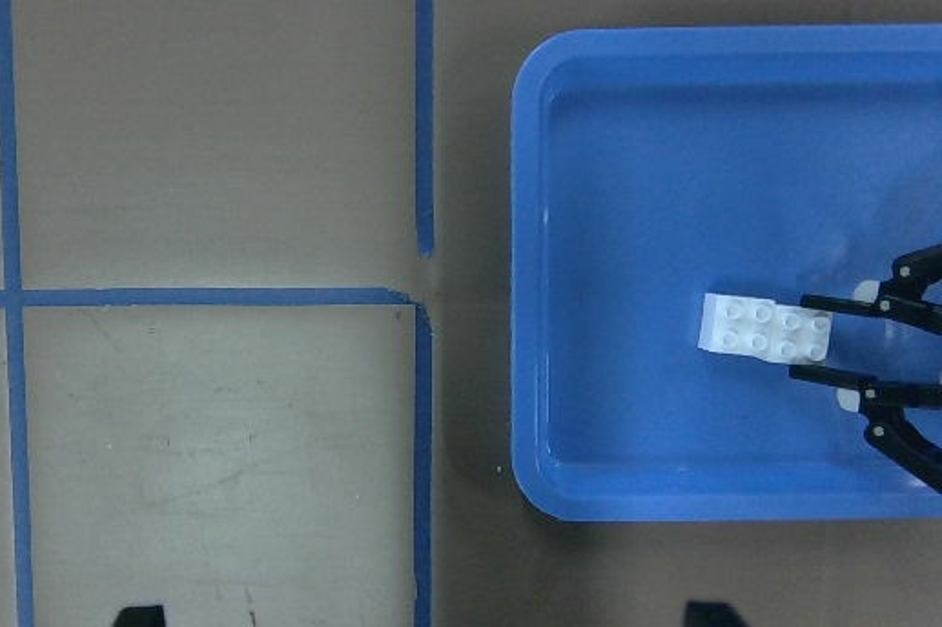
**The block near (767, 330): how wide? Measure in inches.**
approximately 1.3 inches

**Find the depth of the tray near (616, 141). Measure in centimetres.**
approximately 47.9 centimetres

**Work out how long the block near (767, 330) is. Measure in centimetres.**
approximately 6.9 centimetres

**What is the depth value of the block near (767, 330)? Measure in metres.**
approximately 0.467 metres

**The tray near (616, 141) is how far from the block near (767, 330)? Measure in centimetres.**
approximately 13.4 centimetres

